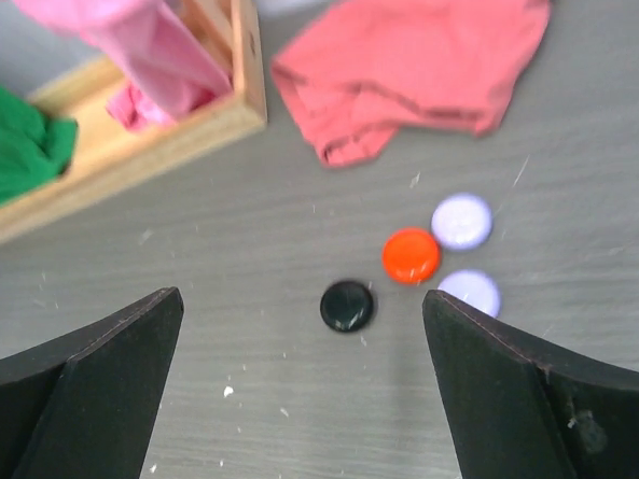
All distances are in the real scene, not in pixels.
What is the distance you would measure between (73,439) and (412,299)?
1.028 feet

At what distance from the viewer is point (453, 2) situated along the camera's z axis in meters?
0.444

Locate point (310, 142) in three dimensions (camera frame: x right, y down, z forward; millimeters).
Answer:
(-10, -107, 469)

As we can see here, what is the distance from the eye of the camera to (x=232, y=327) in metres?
0.427

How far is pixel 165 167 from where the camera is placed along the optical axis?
1.826 feet

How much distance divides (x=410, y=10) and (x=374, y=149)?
0.536ft

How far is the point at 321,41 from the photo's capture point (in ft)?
1.637

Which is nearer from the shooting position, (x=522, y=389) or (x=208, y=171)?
(x=522, y=389)

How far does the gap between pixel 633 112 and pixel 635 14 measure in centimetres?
10.5

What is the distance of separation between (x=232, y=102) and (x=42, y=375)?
44.8cm

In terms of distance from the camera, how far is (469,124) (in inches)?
15.74

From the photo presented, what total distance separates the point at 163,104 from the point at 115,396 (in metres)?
0.459

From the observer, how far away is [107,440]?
0.313 ft

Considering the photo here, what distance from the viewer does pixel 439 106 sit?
0.404 metres

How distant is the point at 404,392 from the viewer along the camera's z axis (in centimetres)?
34.0

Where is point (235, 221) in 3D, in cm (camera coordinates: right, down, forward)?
(-9.6, -2.1, 48.1)

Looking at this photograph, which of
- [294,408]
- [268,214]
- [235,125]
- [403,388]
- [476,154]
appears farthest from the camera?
[235,125]

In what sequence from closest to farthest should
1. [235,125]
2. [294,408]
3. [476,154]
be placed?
[294,408], [476,154], [235,125]

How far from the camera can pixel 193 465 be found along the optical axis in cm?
38.5

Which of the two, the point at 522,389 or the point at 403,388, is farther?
the point at 403,388

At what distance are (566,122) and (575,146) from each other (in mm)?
27

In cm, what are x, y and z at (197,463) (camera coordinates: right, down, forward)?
(-11.3, 20.9, 38.4)

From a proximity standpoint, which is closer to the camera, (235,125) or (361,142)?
(361,142)
